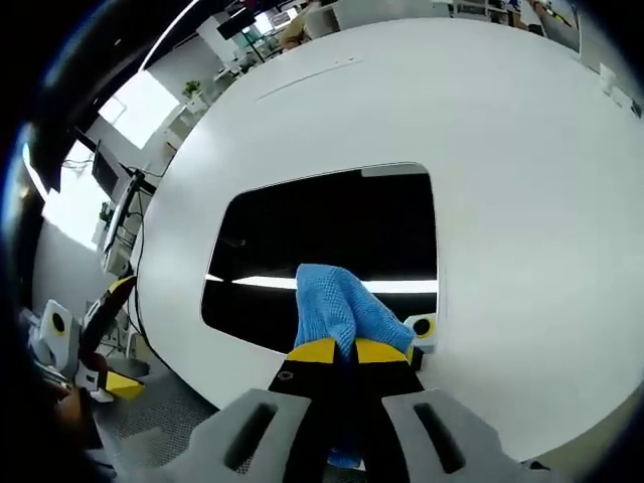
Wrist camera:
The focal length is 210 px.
So which is further, the spot at [178, 387] or the spot at [173, 141]? Answer in a sentence.
Answer:
Of the spot at [178, 387] and the spot at [173, 141], the camera is farther from the spot at [173, 141].
From the spot at [259, 82], how far is the spot at [417, 345]? Answer in a sentence.
Answer:
A straight line from the spot at [259, 82] to the spot at [417, 345] would be 0.729 m long.
Which of the spot at [321, 350] and the spot at [417, 345] is the camera farther from? Answer in a sentence.
Answer:
In this photo, of the spot at [321, 350] and the spot at [417, 345], the more distant one is the spot at [417, 345].
camera to the spot at [442, 315] distance pls
Answer in a sentence.
Answer:
The camera sees the spot at [442, 315] at a depth of 0.111 m.
Is the spot at [278, 142] in excess of 0.48 m from the lens? Reply YES or NO.
Answer:
NO
